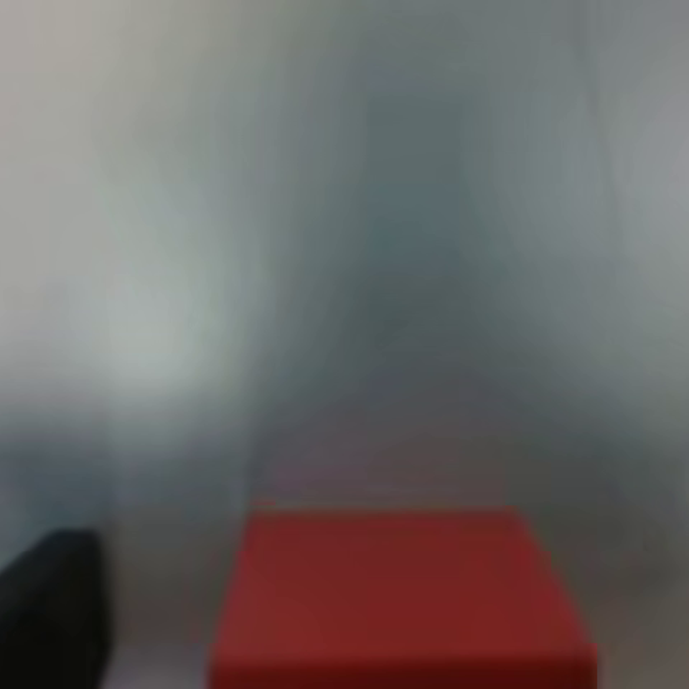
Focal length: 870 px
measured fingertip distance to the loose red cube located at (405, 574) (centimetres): 2
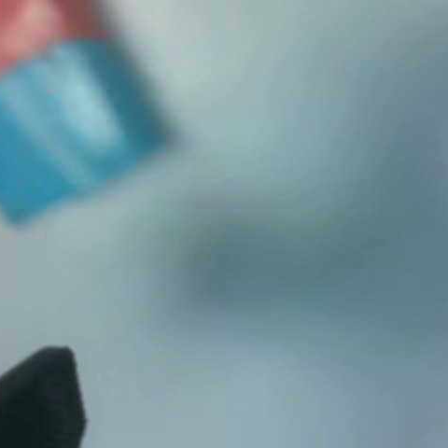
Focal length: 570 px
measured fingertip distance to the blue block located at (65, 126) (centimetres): 11
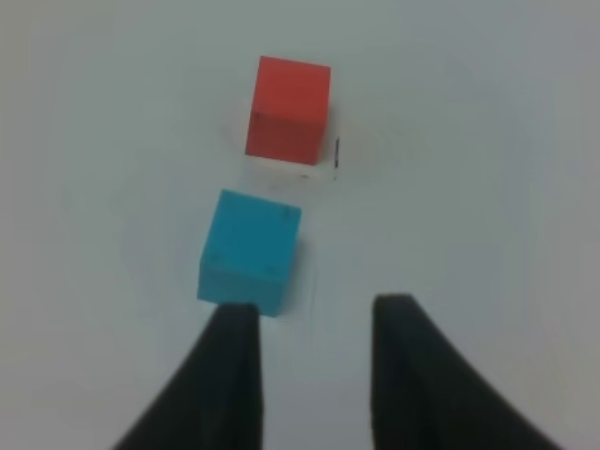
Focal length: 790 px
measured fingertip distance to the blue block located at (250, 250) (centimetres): 24
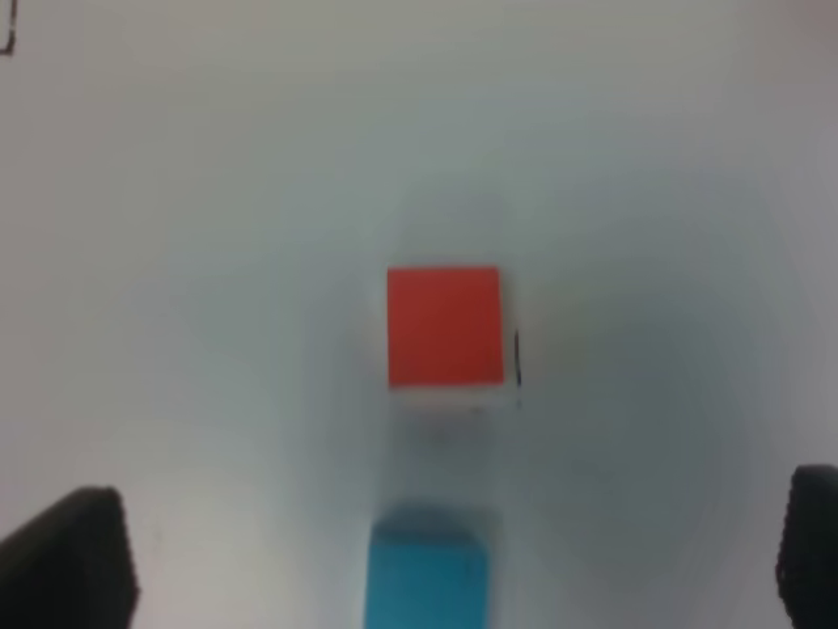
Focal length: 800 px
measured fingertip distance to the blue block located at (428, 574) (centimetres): 15
